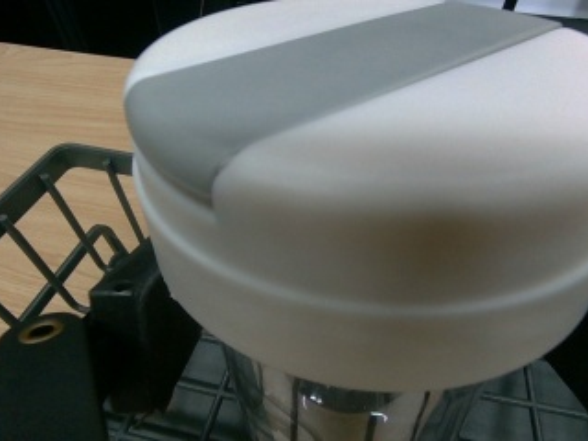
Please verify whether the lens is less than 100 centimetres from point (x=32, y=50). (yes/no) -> yes
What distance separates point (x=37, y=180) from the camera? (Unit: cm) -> Depth: 14.1 centimetres.
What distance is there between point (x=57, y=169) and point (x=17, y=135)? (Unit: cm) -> The distance is about 24.1 centimetres.
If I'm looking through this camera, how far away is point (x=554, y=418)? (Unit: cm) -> That's 15.9 centimetres.
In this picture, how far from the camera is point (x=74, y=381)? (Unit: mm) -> About 54 millimetres.
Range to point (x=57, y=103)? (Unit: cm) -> Point (x=57, y=103) sits about 37.0 centimetres away.
